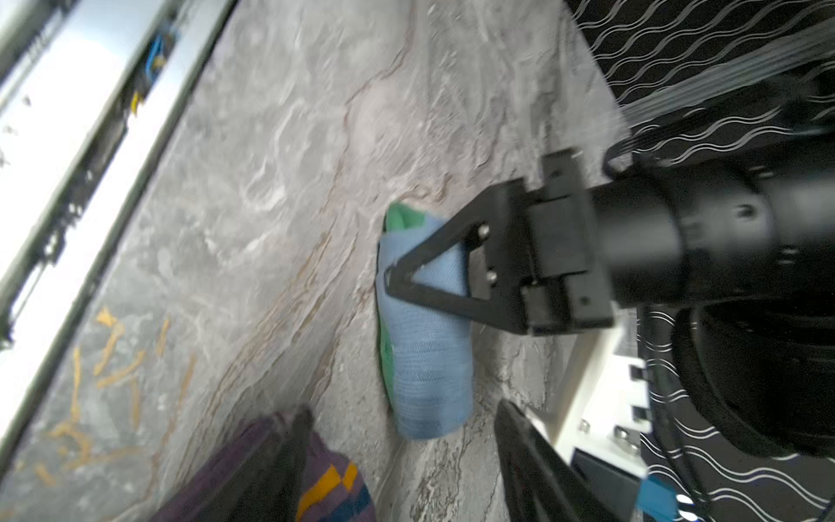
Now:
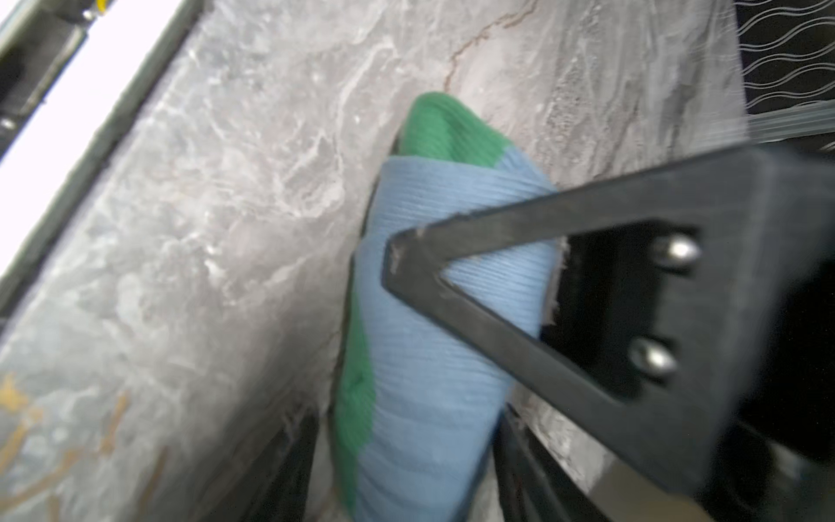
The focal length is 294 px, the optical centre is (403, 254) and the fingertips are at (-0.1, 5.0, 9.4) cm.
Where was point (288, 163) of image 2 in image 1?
[247, 179]
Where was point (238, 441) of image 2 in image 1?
[238, 351]
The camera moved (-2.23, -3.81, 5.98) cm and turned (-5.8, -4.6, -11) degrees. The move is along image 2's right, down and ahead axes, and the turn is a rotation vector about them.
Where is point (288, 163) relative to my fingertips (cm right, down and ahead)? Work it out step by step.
Match in image 1: (247, 179)
Lens distortion: small
With the camera's turn undone = (247, 179) rotated by (5.8, 4.6, 11) degrees = (291, 123)
Parallax in y = 123 - 163 = -40 px
Pixels from centre = 123 - 254 = -131 px
Depth = (focal length · move down - pixels from centre · move ahead) / parallax = (294 · (-3.81) - (-131) · 5.98) / (-40) = (-1120.14 - (-783.38)) / (-40) = -336.76 / (-40) = 8.4 cm
Right of the camera ≈ -3.3 cm
Down from the camera ≈ -2.4 cm
From the fingertips = (right, down, depth) - fingertips = (-3.3, -2.4, 8.4) - (-0.1, 5.0, 9.4) = (-3.2, -7.4, -1.0) cm
If I closed now, would that point be between the fingertips? no
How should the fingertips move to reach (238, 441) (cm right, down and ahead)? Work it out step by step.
Match in image 1: (238, 351)
Lens distortion: small
With the camera's turn undone = (238, 351) rotated by (5.8, 4.6, 11) degrees = (259, 287)
Parallax in y = 287 - 441 = -154 px
Pixels from centre = 287 - 254 = 33 px
Depth = (focal length · move down - pixels from centre · move ahead) / parallax = (294 · (-3.81) - 33 · 5.98) / (-154) = (-1120.14 - 197.34) / (-154) = -1317.48 / (-154) = 8.6 cm
Right of the camera ≈ -4.8 cm
Down from the camera ≈ 5.1 cm
From the fingertips = (right, down, depth) - fingertips = (-4.8, 5.1, 8.6) - (-0.1, 5.0, 9.4) = (-4.7, 0.1, -0.8) cm
If I closed now, would that point be between the fingertips? maybe
